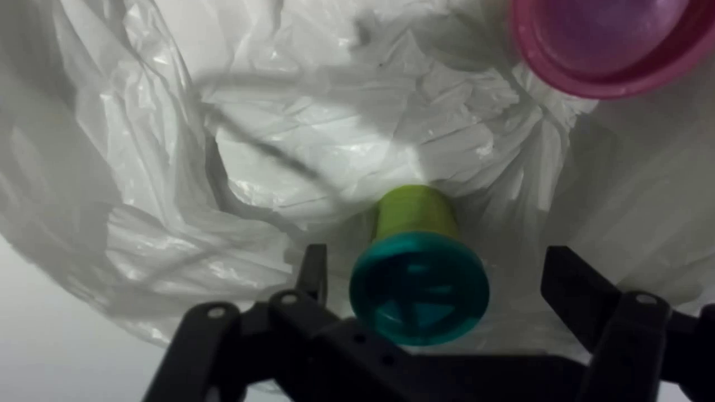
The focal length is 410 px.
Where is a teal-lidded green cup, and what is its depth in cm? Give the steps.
Location: (419, 278)
Opposite edges: (351, 304), (462, 243)
Size in pixels = √((462 − 351)² + (304 − 243)²) = 127 px
Real size ≈ 4.6 cm
Distance = focal length × real size / size in pixels = 410 × 4.6 / 127 = 14.9 cm
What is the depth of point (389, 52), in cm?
15.3
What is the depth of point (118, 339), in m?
0.26
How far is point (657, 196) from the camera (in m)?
0.16
